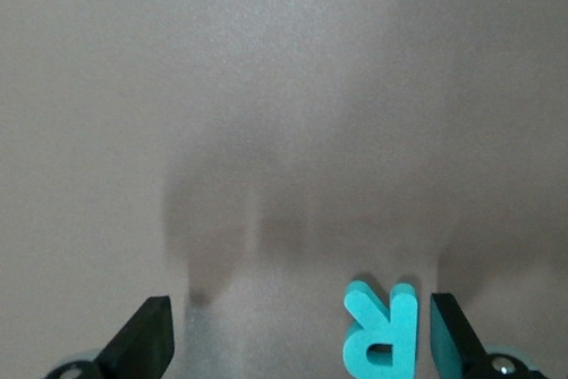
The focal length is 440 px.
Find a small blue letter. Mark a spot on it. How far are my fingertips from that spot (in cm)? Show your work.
Where the fingertips would meet: pixel (302, 300), depth ≈ 16.4 cm
Small blue letter: pixel (380, 326), depth ≈ 15.2 cm
Ahead = object depth - fingertip depth = 15.2 - 16.4 = -1.2 cm
Right of the fingertips ≈ 2.8 cm
Down from the fingertips ≈ 0.5 cm
Straight-line distance = √(ahead² + right² + down²) = √((-1.2)² + 2.8² + 0.5²) = 3.1 cm
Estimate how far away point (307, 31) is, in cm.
15.3
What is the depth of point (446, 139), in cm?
15.3
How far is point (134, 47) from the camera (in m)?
0.16
